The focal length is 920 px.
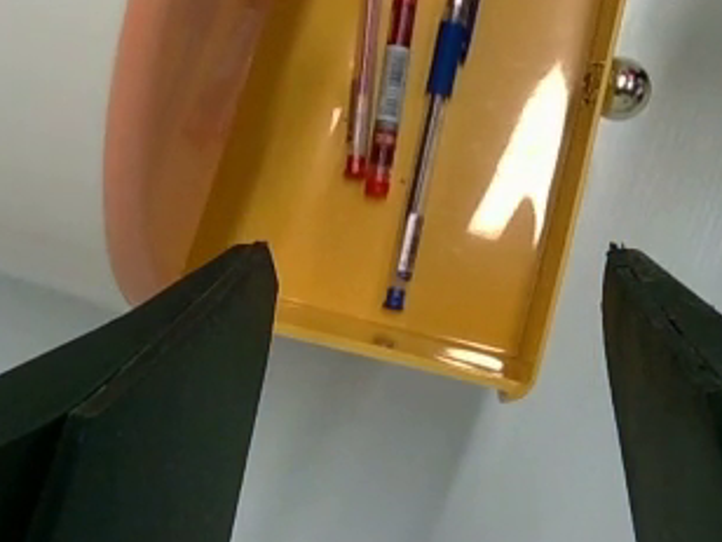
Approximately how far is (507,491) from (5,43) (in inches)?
12.65

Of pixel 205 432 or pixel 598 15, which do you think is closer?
pixel 205 432

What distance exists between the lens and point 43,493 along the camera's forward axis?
80 millimetres

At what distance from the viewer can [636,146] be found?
17.57 inches

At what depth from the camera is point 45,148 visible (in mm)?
234

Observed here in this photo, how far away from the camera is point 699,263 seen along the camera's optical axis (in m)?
0.443

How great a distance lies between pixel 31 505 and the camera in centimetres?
7.8

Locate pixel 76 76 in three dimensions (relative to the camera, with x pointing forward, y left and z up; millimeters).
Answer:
(222, 67, 46)

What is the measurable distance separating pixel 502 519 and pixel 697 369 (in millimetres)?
381

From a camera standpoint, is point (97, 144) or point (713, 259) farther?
point (713, 259)

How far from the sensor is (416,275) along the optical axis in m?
0.357

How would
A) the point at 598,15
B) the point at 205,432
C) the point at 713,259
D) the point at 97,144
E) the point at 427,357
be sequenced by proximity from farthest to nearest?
1. the point at 713,259
2. the point at 598,15
3. the point at 427,357
4. the point at 97,144
5. the point at 205,432

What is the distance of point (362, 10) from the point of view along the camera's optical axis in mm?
360

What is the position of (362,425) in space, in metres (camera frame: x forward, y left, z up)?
(0.462, -0.002, -0.074)

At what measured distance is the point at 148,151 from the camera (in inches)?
9.45

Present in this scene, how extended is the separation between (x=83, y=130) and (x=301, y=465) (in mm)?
272

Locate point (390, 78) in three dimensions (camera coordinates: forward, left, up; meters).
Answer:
(0.353, -0.012, 0.075)

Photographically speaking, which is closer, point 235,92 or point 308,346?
point 235,92

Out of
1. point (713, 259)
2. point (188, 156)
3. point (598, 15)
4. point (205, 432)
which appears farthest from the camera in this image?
point (713, 259)

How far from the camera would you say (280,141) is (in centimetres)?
36.3

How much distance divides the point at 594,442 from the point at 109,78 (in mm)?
315

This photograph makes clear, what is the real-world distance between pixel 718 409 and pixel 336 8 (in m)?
0.304
